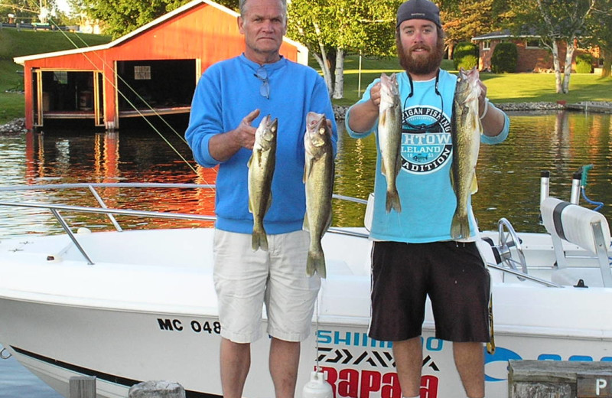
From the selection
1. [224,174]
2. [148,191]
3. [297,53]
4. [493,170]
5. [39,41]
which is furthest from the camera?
[39,41]

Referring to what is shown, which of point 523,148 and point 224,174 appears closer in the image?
point 224,174

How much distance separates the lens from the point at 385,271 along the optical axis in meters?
3.99

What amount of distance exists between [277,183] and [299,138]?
237mm

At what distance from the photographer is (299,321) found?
3988 mm

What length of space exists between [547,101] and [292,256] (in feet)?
144

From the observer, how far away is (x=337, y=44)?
124 feet

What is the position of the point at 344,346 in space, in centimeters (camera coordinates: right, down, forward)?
(23, 89, 490)

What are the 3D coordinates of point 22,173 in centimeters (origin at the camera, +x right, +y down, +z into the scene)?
(-662, -60, 1892)

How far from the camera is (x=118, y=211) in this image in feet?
17.2

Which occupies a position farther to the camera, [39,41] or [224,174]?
[39,41]

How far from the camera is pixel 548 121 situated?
35.8 metres

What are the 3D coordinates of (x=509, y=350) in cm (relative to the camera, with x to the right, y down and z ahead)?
(121, 90, 481)

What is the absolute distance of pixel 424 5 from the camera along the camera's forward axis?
389cm

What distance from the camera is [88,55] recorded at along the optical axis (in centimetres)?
3033

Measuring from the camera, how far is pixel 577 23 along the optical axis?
49344 millimetres

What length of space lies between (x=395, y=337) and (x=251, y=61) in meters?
1.52

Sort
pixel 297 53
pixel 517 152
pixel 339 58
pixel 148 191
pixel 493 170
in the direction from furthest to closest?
1. pixel 339 58
2. pixel 297 53
3. pixel 517 152
4. pixel 493 170
5. pixel 148 191

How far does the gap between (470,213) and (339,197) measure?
221 cm

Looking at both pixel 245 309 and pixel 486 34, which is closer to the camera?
pixel 245 309

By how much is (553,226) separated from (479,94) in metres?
2.13

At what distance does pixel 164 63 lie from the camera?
37.3 metres

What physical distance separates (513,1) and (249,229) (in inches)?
2032
